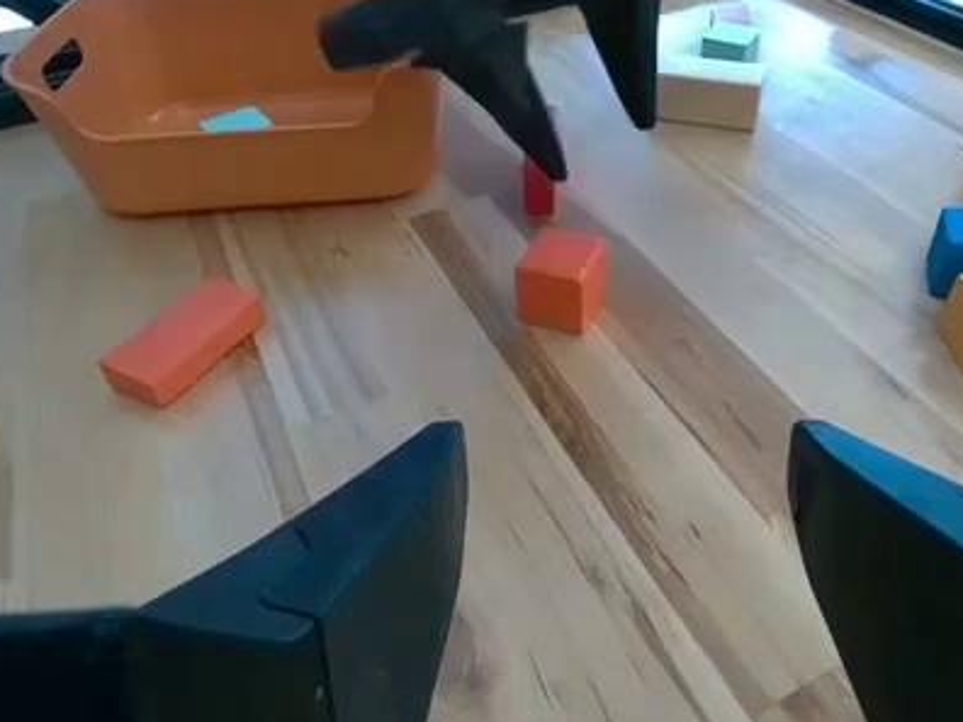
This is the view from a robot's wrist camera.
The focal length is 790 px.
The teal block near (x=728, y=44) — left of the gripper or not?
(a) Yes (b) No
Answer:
(b)
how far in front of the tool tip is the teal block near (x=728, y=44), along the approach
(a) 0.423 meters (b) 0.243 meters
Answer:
(a)
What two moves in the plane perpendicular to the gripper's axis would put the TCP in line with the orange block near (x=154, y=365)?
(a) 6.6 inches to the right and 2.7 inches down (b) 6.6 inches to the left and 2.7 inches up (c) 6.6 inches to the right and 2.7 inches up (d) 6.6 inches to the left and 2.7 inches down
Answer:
(d)
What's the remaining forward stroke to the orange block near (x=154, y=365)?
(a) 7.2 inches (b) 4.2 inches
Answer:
(a)
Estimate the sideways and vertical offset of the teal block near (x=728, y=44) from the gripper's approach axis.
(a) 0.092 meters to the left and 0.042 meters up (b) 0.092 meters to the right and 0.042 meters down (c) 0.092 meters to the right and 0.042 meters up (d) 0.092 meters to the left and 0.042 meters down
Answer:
(c)
